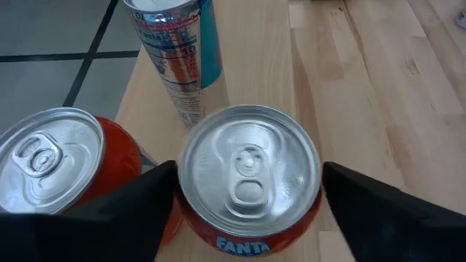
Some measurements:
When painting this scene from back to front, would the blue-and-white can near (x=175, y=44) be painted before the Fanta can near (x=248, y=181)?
Yes
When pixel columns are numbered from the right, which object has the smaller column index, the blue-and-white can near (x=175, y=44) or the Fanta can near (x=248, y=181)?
The Fanta can
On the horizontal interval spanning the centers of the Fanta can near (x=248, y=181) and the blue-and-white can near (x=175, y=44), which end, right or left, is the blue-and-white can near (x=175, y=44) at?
Left
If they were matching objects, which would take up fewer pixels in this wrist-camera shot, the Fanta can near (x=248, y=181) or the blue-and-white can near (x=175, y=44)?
The blue-and-white can
